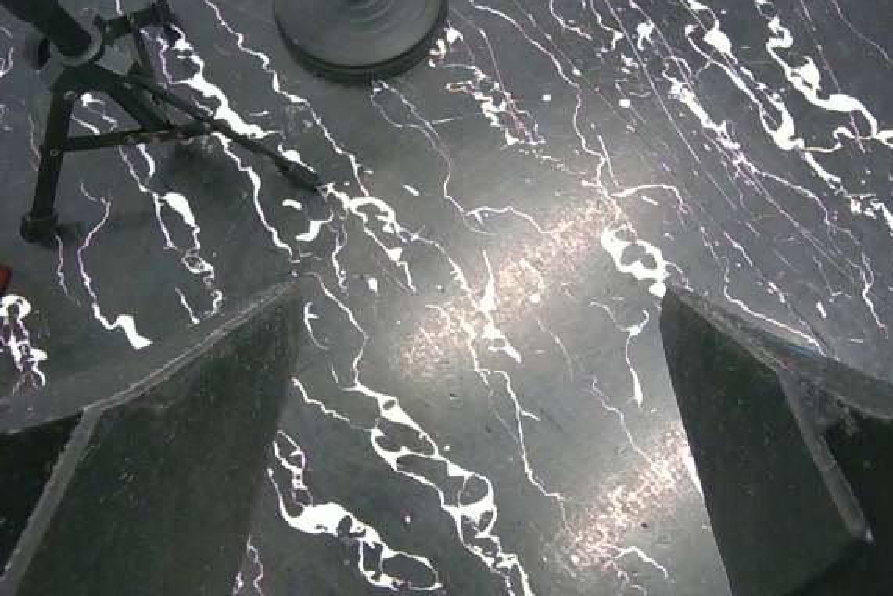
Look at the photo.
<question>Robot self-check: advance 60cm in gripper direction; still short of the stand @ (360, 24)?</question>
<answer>No.</answer>
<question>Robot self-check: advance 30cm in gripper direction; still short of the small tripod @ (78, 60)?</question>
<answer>No.</answer>
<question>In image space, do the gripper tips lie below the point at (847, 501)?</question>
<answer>No.</answer>
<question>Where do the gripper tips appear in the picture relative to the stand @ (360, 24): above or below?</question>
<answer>Below.</answer>
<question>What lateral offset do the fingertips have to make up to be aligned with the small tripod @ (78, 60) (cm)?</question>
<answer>left 18.1</answer>
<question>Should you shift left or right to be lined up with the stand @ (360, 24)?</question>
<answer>left</answer>
